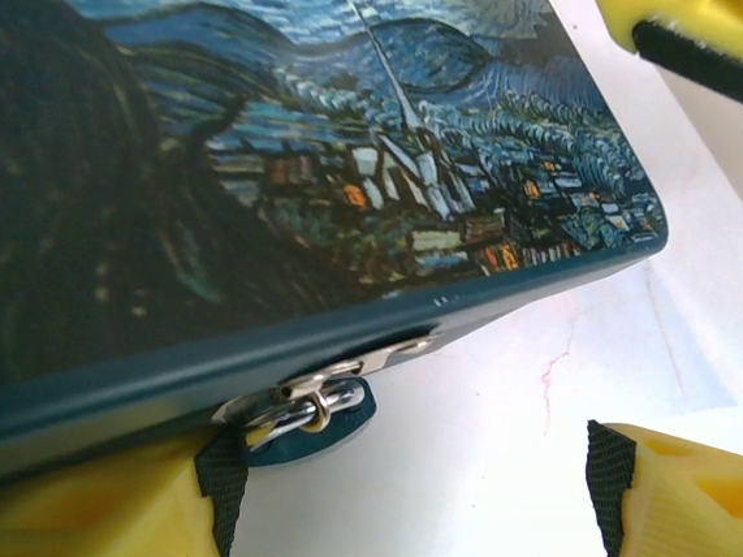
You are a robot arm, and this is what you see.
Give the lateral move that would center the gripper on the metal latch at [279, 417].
Left 0.024 m.

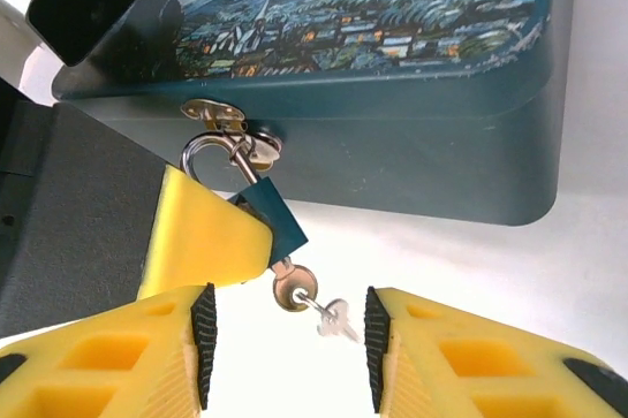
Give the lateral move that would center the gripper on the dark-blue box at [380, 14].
Right 0.022 m.

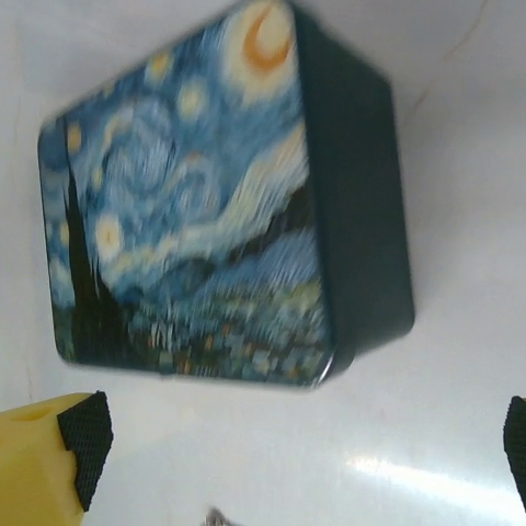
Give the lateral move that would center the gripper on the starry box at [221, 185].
Left 0.030 m.

